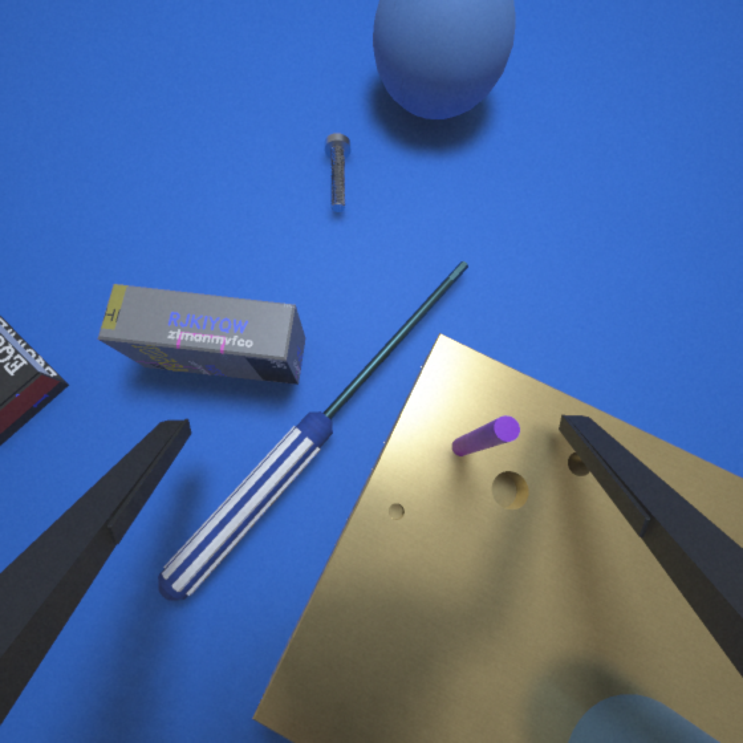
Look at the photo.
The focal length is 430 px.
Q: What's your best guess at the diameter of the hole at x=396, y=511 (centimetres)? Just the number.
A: 0.5
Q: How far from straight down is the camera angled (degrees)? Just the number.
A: 16
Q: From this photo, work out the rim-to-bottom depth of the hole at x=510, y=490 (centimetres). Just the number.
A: 1.0
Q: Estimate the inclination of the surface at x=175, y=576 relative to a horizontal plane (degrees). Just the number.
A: 7
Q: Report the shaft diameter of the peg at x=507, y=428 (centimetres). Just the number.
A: 0.6
